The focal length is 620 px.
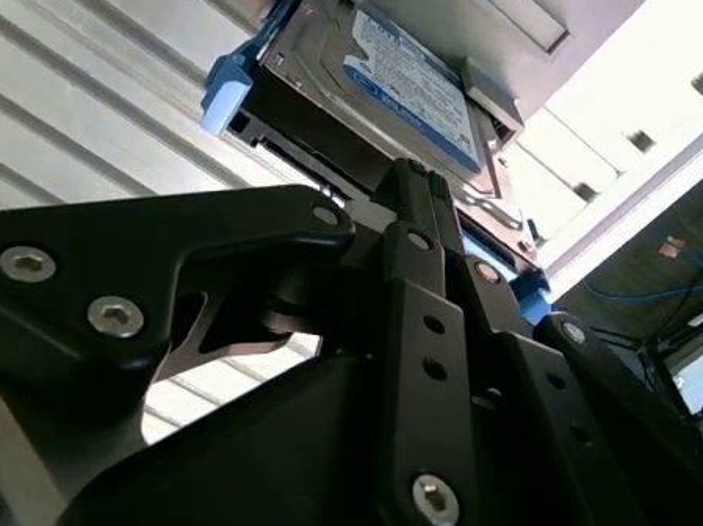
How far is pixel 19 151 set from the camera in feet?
1.143

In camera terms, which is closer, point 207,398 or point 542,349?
point 542,349

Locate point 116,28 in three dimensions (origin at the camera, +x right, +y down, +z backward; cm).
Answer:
(-11.7, -11.7, -30.7)

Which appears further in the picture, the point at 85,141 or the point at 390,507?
the point at 85,141

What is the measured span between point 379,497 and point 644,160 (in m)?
0.318

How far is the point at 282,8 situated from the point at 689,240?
1.308 meters

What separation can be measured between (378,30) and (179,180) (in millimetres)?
157

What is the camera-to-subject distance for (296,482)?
6.9cm

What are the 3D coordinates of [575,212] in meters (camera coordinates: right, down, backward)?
(0.128, -0.029, -0.349)

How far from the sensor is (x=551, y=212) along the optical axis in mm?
350

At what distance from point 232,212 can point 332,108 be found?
0.230 feet

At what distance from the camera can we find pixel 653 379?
1286 millimetres

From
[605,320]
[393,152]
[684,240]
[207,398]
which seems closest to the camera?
[393,152]

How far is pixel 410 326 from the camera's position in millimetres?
91

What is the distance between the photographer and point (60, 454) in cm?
7.1

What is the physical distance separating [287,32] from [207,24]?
14.1cm

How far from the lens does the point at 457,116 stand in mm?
235

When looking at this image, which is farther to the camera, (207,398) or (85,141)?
(207,398)

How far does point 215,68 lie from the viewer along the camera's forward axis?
0.163 metres

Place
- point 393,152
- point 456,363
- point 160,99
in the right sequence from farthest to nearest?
1. point 160,99
2. point 393,152
3. point 456,363

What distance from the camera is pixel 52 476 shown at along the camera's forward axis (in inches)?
2.69

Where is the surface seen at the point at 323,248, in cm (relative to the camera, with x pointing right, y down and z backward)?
(-0.5, -0.3, -10.8)

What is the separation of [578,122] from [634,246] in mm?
1109
